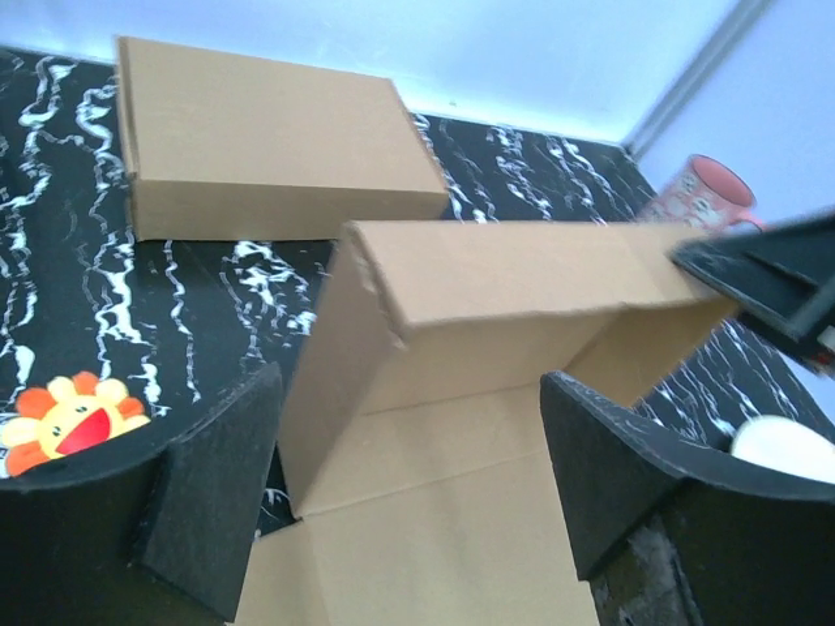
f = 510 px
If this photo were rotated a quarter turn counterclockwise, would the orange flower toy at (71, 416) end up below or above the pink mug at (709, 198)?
below
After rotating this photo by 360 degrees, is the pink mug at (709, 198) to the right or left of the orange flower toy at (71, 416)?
right
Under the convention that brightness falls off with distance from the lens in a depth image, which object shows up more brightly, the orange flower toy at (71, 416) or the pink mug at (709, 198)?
the orange flower toy
